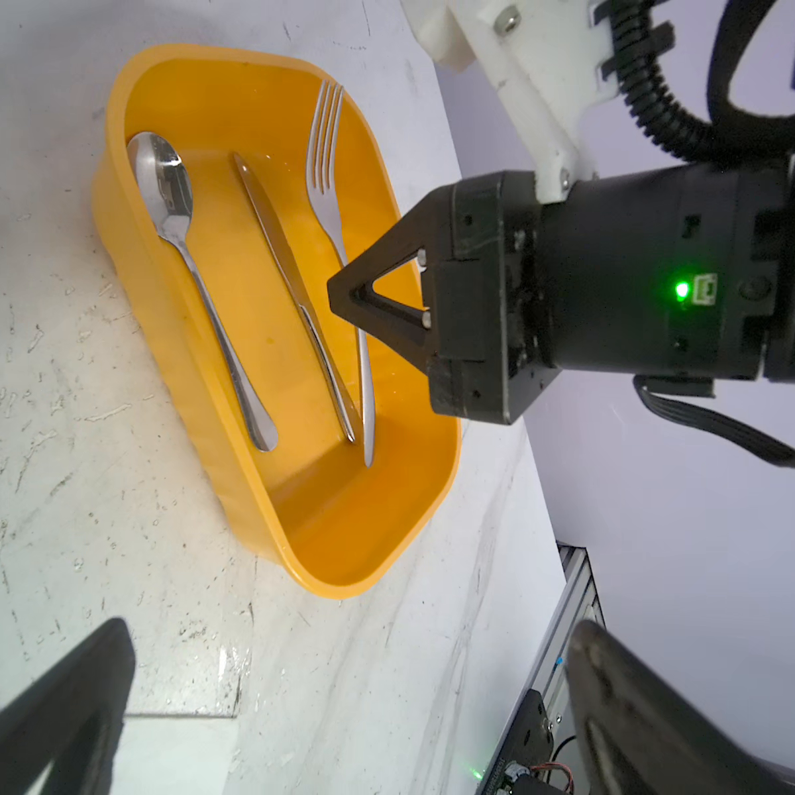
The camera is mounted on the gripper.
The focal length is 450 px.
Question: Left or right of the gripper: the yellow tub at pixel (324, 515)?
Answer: left

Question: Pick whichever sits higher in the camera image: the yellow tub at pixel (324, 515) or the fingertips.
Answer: The yellow tub at pixel (324, 515) is higher in the camera image.

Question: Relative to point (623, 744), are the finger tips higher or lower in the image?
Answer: In the image, the finger tips appear higher than point (623, 744).

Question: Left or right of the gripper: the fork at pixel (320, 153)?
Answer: left

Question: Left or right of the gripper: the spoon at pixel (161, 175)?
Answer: left

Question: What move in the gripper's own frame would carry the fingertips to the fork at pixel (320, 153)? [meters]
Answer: Move 0.018 meters left, 0.087 meters up and 0.250 meters forward.

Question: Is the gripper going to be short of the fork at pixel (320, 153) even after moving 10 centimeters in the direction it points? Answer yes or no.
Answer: Yes.

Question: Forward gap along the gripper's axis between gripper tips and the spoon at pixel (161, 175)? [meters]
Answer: Looks like 0.175 meters.

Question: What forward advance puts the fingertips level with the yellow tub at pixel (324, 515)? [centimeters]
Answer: 15.8 centimeters forward.

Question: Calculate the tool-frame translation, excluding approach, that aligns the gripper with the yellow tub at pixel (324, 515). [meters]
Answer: Go 0.017 meters left and 0.103 meters down.

